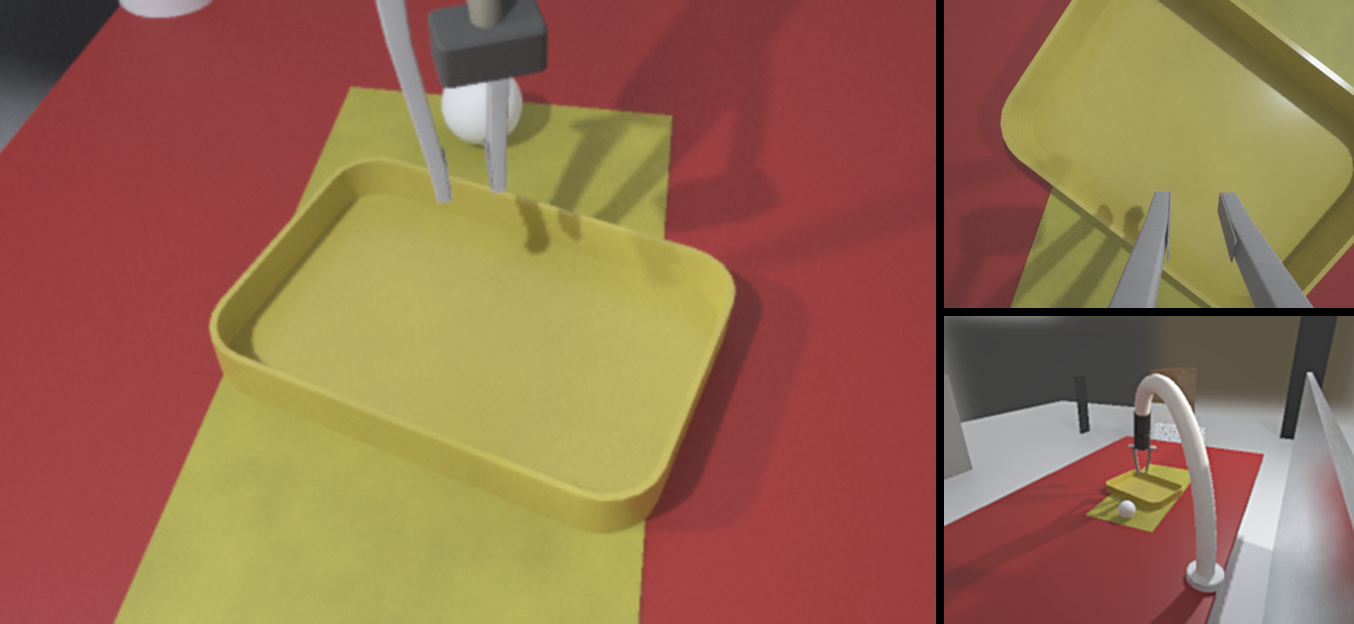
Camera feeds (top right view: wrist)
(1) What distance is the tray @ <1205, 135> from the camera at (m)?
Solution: About 0.179 meters.
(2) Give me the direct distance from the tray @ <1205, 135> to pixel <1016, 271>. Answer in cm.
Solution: About 22.3 centimeters.
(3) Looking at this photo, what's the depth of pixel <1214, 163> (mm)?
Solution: About 179 millimeters.
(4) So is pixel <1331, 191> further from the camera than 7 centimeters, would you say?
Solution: Yes.
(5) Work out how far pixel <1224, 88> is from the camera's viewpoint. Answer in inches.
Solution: About 6.8 inches.
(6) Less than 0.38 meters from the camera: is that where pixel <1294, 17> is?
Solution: Yes.
